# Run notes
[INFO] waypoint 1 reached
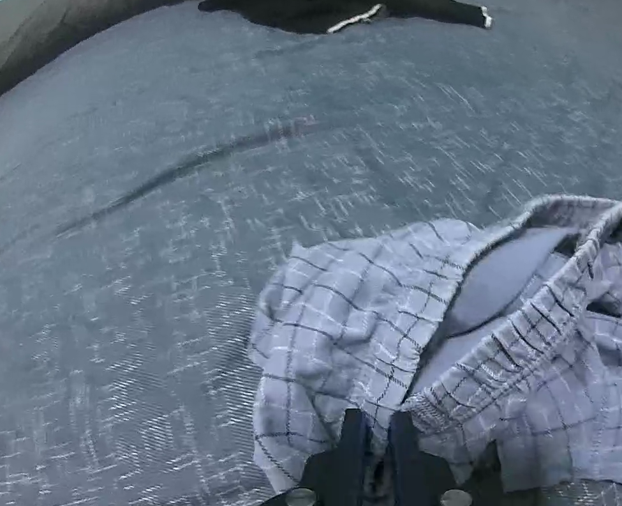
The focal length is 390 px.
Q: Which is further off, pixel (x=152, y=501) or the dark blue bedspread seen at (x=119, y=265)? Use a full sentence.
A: From the camera's viewpoint, the farther of pixel (x=152, y=501) and the dark blue bedspread seen at (x=119, y=265) is the dark blue bedspread seen at (x=119, y=265).
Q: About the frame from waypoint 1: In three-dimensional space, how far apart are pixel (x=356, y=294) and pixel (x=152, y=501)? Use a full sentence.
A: As the crow flies, pixel (x=356, y=294) to pixel (x=152, y=501) is 11.9 centimeters.
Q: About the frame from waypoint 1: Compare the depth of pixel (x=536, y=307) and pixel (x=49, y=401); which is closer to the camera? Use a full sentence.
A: Of the two, pixel (x=536, y=307) and pixel (x=49, y=401), the one nearest the camera is pixel (x=536, y=307).
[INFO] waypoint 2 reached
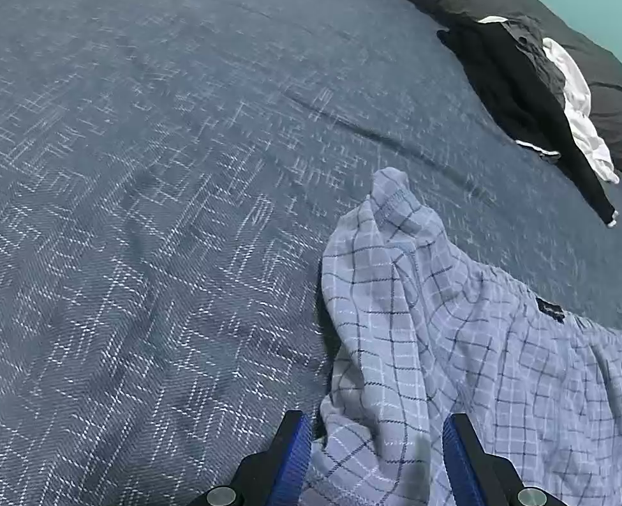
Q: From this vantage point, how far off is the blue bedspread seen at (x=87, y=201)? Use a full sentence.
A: The distance from the camera to the blue bedspread seen at (x=87, y=201) is 16.3 centimeters.
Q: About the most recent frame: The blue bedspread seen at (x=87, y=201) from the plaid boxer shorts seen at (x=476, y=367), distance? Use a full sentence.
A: The distance separating the blue bedspread seen at (x=87, y=201) and the plaid boxer shorts seen at (x=476, y=367) is roughly 21.4 centimeters.
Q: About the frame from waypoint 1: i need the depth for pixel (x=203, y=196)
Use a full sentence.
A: The depth of pixel (x=203, y=196) is 23.4 centimeters.
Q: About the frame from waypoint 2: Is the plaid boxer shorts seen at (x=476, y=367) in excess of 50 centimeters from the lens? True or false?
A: false
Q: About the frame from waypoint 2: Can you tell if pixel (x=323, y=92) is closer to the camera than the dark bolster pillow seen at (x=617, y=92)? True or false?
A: true
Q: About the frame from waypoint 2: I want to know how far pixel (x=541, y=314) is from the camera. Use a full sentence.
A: The depth of pixel (x=541, y=314) is 23.8 centimeters.
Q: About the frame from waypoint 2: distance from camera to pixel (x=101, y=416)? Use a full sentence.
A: The depth of pixel (x=101, y=416) is 11.8 centimeters.
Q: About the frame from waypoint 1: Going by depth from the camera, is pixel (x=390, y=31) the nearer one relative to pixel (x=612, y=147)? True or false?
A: false
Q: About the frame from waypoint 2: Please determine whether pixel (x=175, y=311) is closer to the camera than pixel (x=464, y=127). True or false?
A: true
